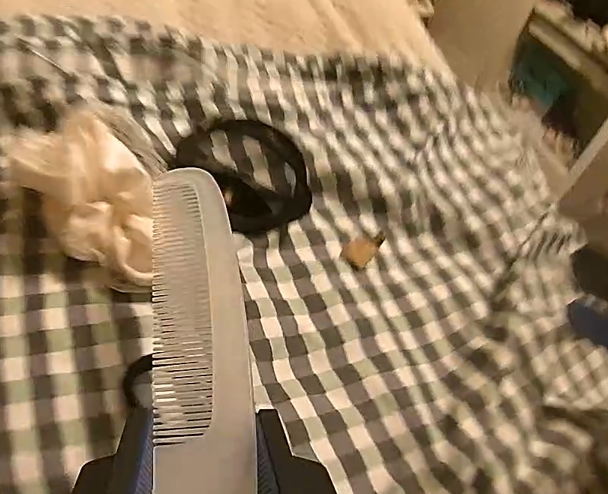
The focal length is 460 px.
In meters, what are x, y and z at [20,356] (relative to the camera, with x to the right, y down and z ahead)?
(-0.107, 0.041, 0.149)

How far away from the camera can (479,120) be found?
1.150 ft

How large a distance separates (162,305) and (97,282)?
0.241 ft

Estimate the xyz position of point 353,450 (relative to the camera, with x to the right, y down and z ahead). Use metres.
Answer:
(0.023, 0.083, 0.178)

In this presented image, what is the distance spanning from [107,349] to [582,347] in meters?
0.285

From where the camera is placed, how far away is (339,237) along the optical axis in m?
0.265

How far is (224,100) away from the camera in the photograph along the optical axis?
0.915ft

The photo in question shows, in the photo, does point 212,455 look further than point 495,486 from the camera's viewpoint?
No

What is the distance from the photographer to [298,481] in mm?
86

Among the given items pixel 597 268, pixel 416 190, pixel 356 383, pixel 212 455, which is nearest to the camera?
pixel 212 455

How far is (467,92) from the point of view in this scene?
360 millimetres

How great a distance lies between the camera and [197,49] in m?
0.280

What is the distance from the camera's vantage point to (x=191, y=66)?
27.5 centimetres

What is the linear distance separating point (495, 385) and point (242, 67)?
9.86 inches

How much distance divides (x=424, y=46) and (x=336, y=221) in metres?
0.216

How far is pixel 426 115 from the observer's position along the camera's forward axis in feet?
1.090

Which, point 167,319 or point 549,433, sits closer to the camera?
point 167,319

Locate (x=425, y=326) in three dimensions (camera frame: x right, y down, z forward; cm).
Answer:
(6.6, 4.0, 24.0)

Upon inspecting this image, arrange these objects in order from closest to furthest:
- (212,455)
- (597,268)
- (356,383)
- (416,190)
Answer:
(212,455), (597,268), (356,383), (416,190)

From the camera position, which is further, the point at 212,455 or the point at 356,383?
the point at 356,383

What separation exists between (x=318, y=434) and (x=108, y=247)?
0.383 feet

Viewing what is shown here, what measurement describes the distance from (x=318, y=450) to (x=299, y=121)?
8.11 inches

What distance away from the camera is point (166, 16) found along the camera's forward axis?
29.2 centimetres
